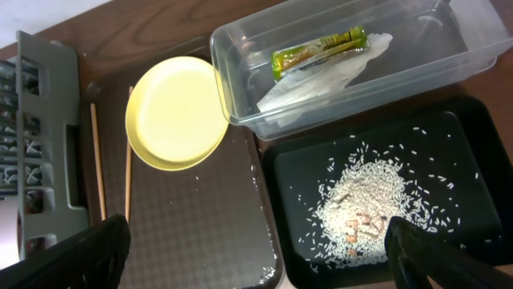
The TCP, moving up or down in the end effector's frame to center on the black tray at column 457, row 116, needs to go 4 centimetres down.
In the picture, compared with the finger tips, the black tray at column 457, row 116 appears higher.
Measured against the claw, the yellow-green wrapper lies right.
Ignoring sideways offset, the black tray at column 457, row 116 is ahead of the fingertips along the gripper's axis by 25 centimetres.
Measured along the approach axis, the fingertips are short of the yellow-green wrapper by 31 centimetres.
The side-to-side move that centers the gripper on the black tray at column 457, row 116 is 26 centimetres to the right.
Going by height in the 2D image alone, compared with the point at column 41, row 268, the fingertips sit higher.
